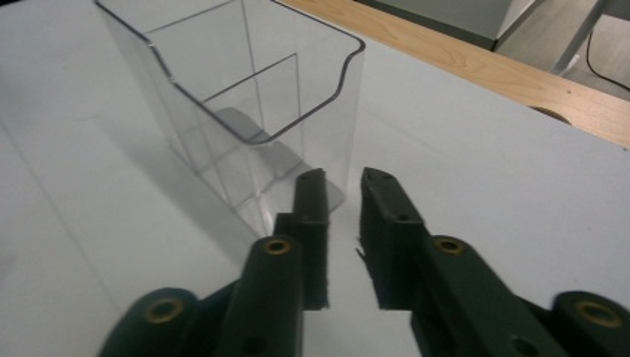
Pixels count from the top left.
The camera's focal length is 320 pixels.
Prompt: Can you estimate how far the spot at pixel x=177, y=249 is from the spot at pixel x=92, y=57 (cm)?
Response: Looks like 24.5 cm.

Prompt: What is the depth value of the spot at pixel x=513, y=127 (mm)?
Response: Depth: 241 mm.

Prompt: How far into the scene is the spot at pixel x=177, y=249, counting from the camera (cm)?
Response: Maybe 18.2 cm.

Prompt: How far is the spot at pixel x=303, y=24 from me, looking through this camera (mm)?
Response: Looks like 162 mm.

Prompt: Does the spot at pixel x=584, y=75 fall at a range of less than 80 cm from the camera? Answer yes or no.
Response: No

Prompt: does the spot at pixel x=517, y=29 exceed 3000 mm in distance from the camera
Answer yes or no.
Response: No

